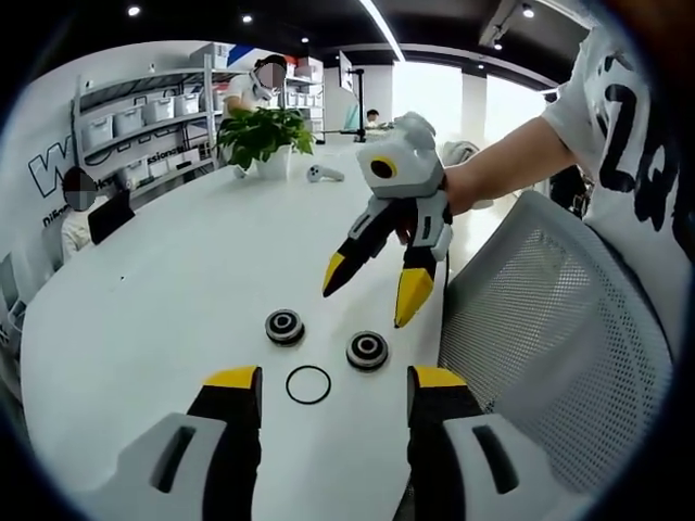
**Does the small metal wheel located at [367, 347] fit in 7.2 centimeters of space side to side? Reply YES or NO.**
YES

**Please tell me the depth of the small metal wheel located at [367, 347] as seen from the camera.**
22.0 centimeters

